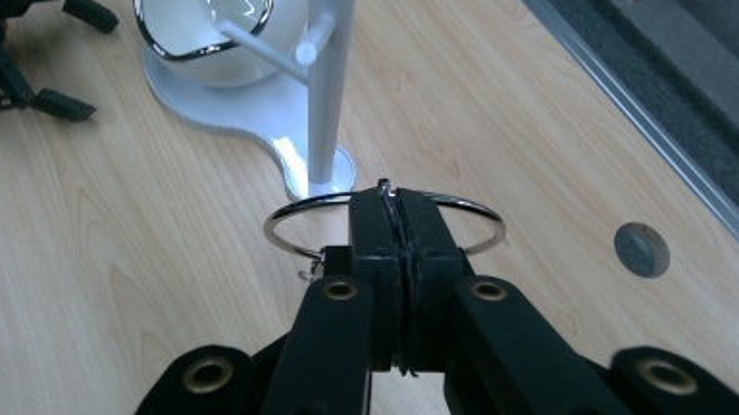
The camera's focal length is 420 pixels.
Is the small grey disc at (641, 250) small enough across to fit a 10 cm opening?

yes

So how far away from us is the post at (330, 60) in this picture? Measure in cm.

about 19.8 cm

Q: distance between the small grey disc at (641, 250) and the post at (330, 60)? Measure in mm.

about 336 mm

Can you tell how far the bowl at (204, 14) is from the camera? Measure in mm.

about 363 mm

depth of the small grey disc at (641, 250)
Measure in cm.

about 36.8 cm

